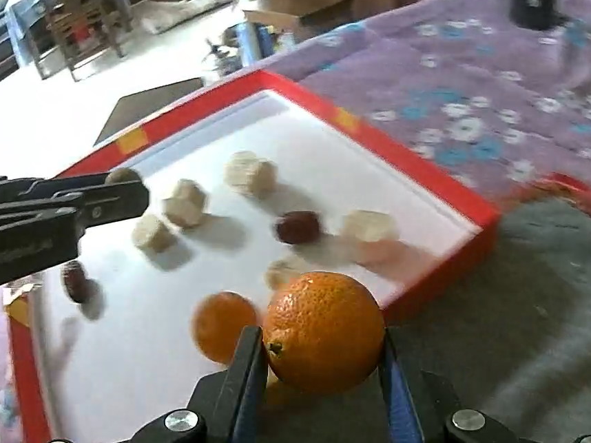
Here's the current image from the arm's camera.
Is the orange near (324,326) less broad than 0.6 in? -> no
Horizontally in the image, is the orange near (324,326) on the left or the right of the tray near (98,369)? -> right
The tray near (98,369) is where the orange near (324,326) needs to go. Does it have to move closer to the camera or farther from the camera? -> farther
